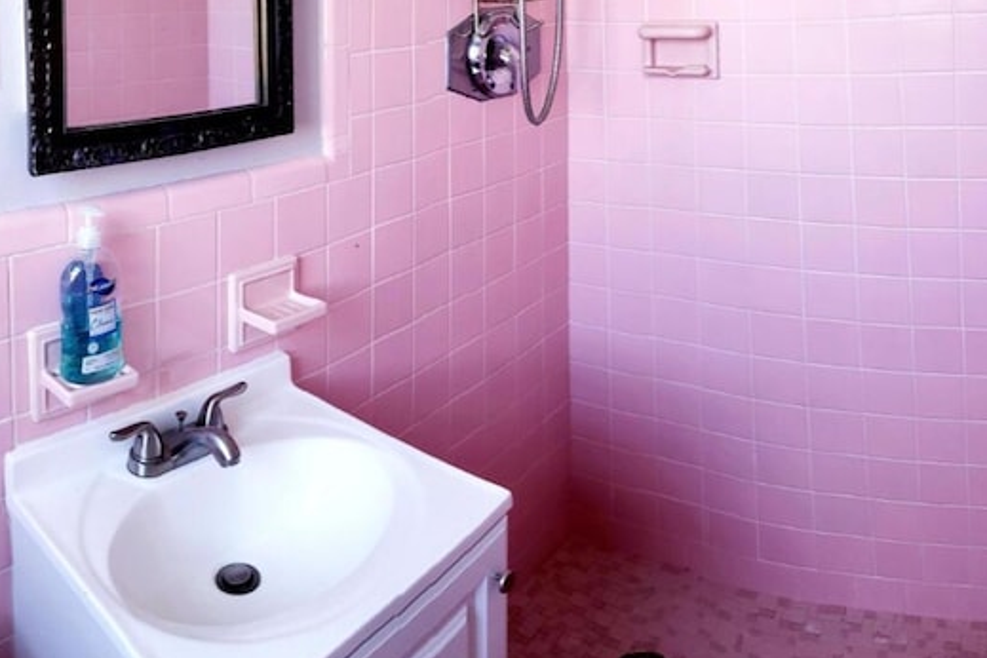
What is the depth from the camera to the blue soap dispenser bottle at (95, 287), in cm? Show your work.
Edges: (92, 209), (91, 386)
True size across the view ≈ 19.8 cm
Size in pixels = √((92 - 91)² + (386 - 209)²) = 177 px
Focal length ≈ 990 px
Distance from the camera = focal length · true size / size in pixels = 990 · 19.8 / 177 = 110.7 cm
